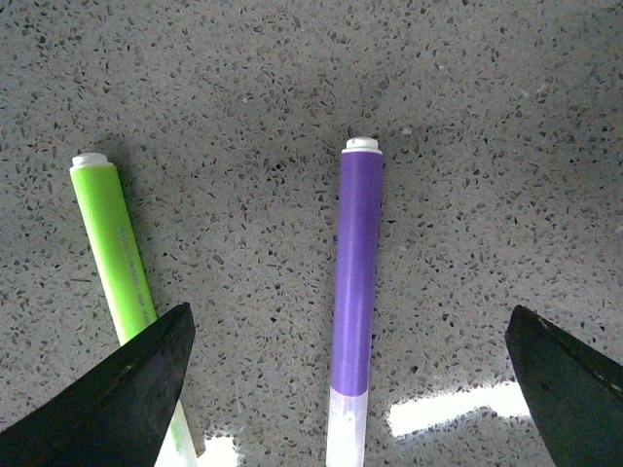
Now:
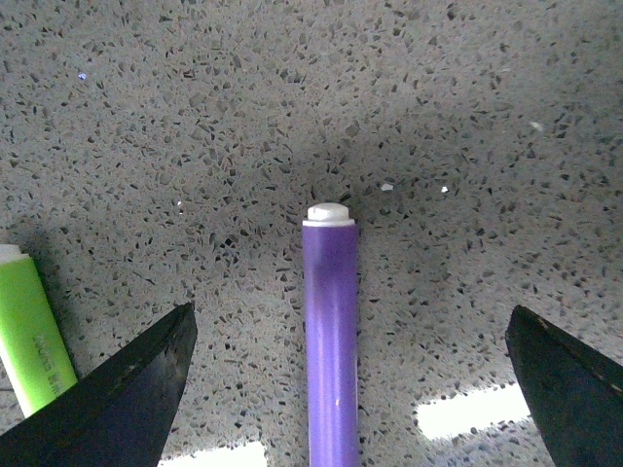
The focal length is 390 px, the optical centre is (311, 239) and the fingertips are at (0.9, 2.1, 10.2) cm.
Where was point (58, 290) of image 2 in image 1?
[133, 198]
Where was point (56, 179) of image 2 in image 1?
[141, 105]
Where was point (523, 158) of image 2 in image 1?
[512, 116]
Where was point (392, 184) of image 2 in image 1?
[411, 129]
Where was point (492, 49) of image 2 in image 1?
[494, 30]
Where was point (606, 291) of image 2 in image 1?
[569, 225]
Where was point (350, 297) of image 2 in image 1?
[374, 215]
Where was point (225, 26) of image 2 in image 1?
out of view
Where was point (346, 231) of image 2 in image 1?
[376, 158]
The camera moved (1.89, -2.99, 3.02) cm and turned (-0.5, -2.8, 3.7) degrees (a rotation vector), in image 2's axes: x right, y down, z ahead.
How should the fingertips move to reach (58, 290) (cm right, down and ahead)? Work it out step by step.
In image 1: (133, 198)
Lens distortion: small
With the camera's turn undone = (133, 198) rotated by (0.5, 2.8, -3.7) degrees = (153, 206)
Disparity in x = 153 - 58 = 95 px
Pixels from centre = 153 - 311 = -158 px
Depth = (focal length * move right - pixels from centre * move ahead) / disparity = (390 * 1.89 - (-158) * 3.02) / 95 = (737.1 - (-477.16)) / 95 = 1214.26 / 95 = 12.8 cm
Right of the camera = (x - centre x) * depth / focal length = (58 - 311) * 12.8 / 390 = -8.3 cm
Down from the camera = (y - centre y) * depth / focal length = (290 - 239) * 12.8 / 390 = 1.7 cm
Offset = (right, down, depth) - fingertips = (-8.3, 1.7, 12.8) - (0.9, 2.1, 10.2) = (-9.2, -0.4, 2.6) cm
Between the fingers? no
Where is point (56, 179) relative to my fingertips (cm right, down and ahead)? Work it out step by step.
In image 1: (141, 105)
Lens distortion: small
With the camera's turn undone = (141, 105) rotated by (0.5, 2.8, -3.7) degrees = (155, 114)
Disparity in x = 155 - 56 = 99 px
Pixels from centre = 155 - 311 = -156 px
Depth = (focal length * move right - pixels from centre * move ahead) / disparity = (390 * 1.89 - (-156) * 3.02) / 99 = (737.1 - (-471.12)) / 99 = 1208.22 / 99 = 12.2 cm
Right of the camera = (x - centre x) * depth / focal length = (56 - 311) * 12.2 / 390 = -8.0 cm
Down from the camera = (y - centre y) * depth / focal length = (179 - 239) * 12.2 / 390 = -1.9 cm
Offset = (right, down, depth) - fingertips = (-8.0, -1.9, 12.2) - (0.9, 2.1, 10.2) = (-8.9, -4.0, 2.0) cm
Between the fingers? no
